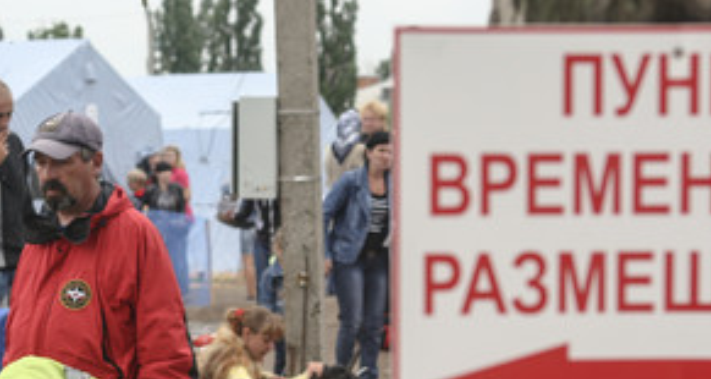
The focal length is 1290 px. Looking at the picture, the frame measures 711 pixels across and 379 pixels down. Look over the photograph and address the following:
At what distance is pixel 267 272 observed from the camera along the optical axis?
10050 mm

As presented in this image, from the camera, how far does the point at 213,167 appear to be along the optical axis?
22614 millimetres

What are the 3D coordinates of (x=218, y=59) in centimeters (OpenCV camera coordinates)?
(-566, -534, 5343)

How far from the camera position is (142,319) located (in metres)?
4.15

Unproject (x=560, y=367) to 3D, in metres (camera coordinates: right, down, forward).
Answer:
(0.22, 0.19, 1.42)

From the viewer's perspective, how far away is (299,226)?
7.32m

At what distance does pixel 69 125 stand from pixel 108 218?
13.2 inches

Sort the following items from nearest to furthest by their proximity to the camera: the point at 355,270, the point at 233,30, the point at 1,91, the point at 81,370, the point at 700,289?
the point at 700,289, the point at 81,370, the point at 1,91, the point at 355,270, the point at 233,30

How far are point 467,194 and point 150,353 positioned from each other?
2922mm

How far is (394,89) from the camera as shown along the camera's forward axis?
4.58 ft

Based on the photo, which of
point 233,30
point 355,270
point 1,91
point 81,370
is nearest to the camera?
point 81,370

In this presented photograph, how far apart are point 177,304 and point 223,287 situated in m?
16.5

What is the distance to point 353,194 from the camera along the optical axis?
8.96 metres

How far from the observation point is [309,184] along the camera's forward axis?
287 inches

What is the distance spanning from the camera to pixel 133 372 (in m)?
4.24

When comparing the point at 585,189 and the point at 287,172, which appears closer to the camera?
the point at 585,189

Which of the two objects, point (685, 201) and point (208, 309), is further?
point (208, 309)

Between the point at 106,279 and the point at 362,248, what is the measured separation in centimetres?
489

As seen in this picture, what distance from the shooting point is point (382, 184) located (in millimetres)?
9107

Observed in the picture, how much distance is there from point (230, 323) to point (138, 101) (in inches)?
504

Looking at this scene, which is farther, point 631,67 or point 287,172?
point 287,172

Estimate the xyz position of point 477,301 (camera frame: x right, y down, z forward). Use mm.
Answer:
(133, 123, 1421)

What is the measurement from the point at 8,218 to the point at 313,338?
1.91m
